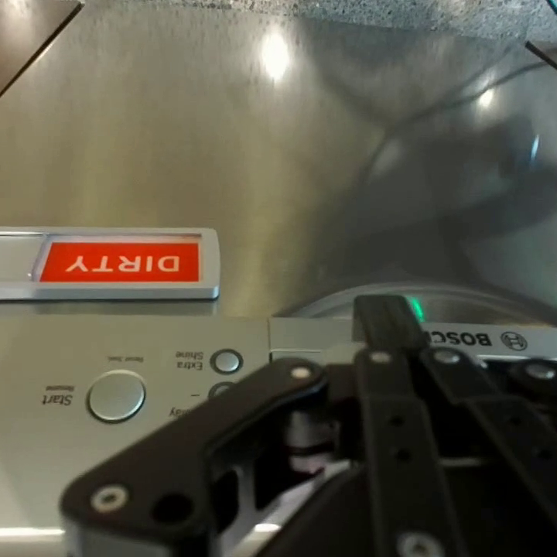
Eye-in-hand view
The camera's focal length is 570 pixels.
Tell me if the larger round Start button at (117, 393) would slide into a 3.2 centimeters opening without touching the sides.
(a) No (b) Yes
(b)
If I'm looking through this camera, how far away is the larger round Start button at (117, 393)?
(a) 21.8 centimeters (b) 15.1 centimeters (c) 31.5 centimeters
(a)
